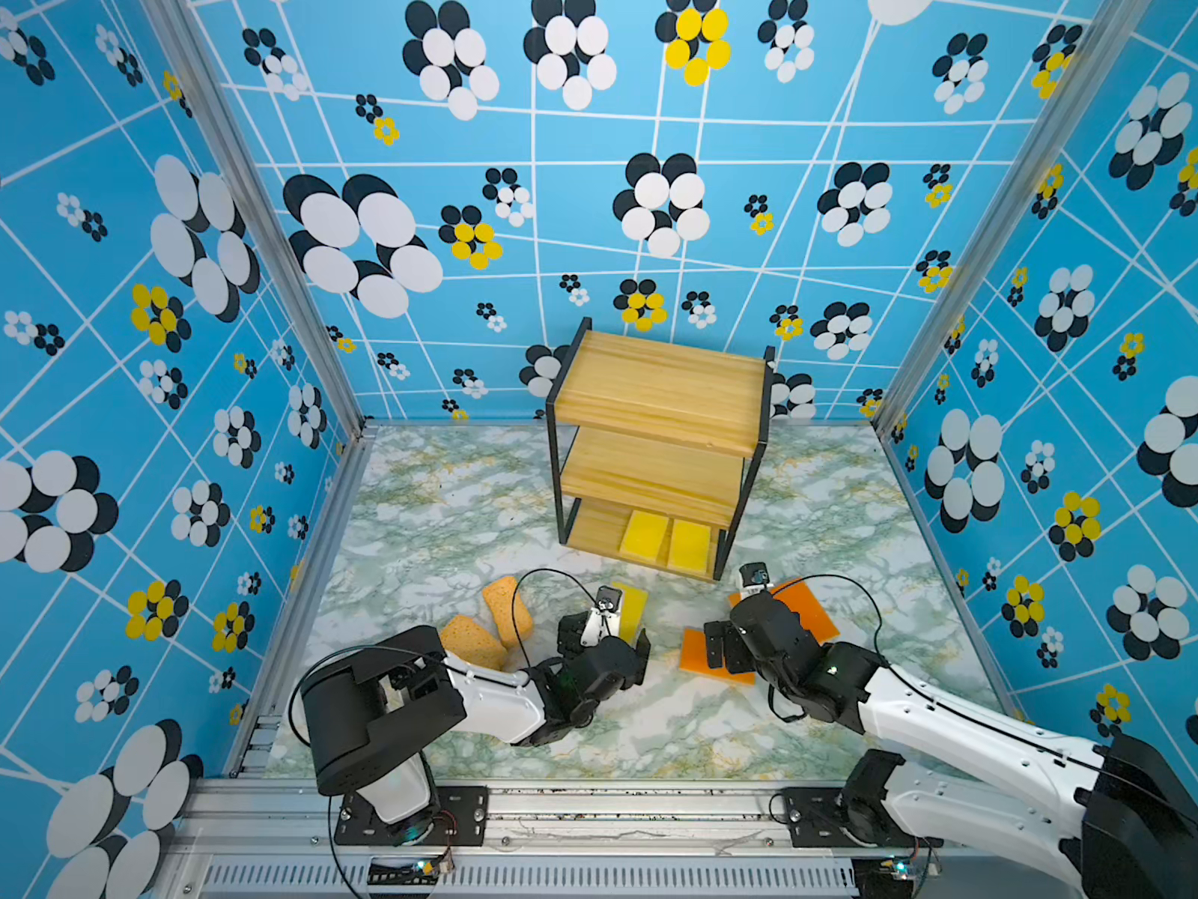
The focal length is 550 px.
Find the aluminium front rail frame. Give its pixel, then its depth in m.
(549, 838), 0.739 m
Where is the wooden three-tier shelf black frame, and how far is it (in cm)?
(638, 425), 75.5 cm
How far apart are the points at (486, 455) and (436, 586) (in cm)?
31.3
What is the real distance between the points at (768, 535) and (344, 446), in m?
0.934
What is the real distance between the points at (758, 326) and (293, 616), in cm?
103.4
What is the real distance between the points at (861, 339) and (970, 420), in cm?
24.7
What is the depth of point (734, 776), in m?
0.788
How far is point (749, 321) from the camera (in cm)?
107.7
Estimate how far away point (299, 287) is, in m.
0.986
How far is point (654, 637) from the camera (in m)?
0.920
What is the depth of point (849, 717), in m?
0.578
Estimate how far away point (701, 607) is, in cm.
95.8
